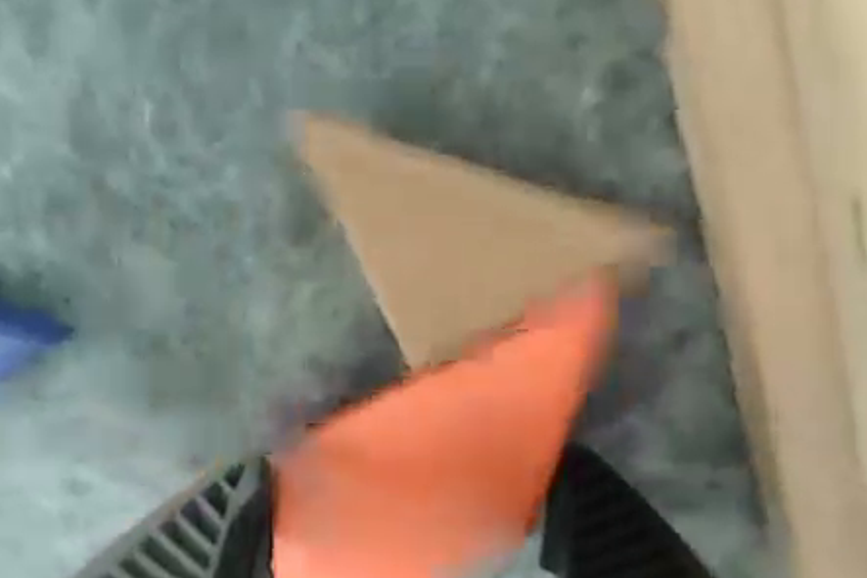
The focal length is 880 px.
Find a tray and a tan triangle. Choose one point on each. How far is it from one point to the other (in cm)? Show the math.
Tray: pixel (838, 283), depth: about 11.0 cm
Tan triangle: pixel (456, 234), depth: about 11.0 cm
Gap across the image: about 4.8 cm
Depth gap = 11.0 - 11.0 = 0.0 cm
Distance = sqrt(gap across the image^2 + depth gap^2) = sqrt(4.8^2 + 0.0^2) = 4.8 cm
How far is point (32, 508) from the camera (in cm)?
13.0
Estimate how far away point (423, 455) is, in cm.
11.4
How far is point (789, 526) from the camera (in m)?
0.116
